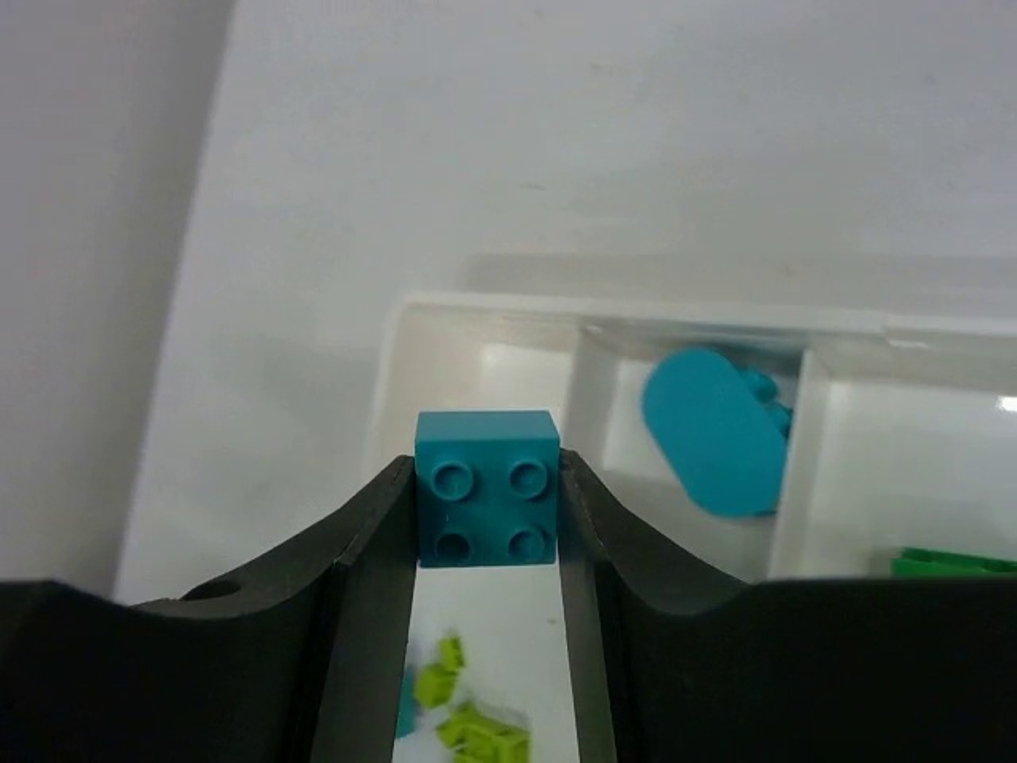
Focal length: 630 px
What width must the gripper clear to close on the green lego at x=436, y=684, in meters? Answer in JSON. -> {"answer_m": 0.020}
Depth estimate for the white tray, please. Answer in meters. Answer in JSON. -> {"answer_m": 0.210}
